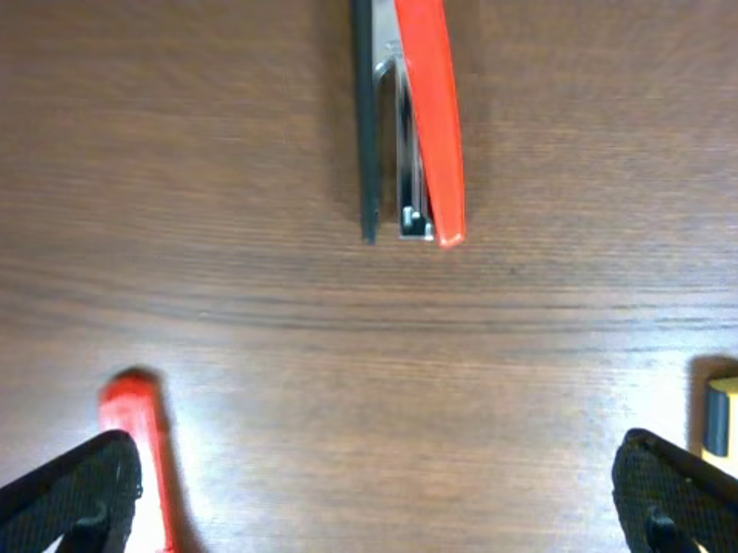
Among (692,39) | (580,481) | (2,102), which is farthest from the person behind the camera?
(580,481)

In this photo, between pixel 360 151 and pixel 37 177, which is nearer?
pixel 360 151

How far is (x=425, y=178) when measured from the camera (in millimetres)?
187

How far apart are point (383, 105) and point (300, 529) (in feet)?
0.70

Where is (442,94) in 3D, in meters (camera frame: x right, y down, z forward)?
(0.026, -0.065, 0.176)

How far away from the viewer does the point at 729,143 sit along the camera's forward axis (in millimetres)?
192

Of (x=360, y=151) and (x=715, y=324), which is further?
(x=715, y=324)

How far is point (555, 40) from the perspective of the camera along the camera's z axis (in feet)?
0.61

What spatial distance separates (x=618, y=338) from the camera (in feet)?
0.72

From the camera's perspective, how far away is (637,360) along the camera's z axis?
0.22 metres

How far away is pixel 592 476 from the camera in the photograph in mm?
239

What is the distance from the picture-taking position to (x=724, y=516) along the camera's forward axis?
0.07 meters

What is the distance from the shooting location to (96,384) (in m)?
0.24

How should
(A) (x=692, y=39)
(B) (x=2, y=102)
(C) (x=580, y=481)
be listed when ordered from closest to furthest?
(A) (x=692, y=39)
(B) (x=2, y=102)
(C) (x=580, y=481)

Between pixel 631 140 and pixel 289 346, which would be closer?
pixel 631 140

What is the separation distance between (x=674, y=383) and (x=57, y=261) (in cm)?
28.5

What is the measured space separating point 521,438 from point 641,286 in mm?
89

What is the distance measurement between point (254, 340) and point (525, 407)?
0.426 feet

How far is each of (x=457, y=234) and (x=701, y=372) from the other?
5.27 inches

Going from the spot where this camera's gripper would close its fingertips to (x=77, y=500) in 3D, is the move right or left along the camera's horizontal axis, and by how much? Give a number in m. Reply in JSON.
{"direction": "left", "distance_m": 0.047}

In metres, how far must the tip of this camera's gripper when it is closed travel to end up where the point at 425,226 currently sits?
0.11

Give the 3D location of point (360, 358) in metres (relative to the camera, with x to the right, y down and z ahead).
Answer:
(-0.004, 0.038, 0.230)

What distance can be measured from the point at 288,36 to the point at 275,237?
0.263 ft

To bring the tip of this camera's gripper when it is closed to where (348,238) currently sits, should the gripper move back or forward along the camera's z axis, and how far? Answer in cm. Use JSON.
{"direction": "forward", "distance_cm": 11.9}

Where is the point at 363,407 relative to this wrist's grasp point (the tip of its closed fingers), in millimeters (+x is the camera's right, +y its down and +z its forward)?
(-4, 28, 142)

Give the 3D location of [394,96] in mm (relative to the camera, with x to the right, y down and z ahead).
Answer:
(9, -66, 183)

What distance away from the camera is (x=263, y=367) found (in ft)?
0.77
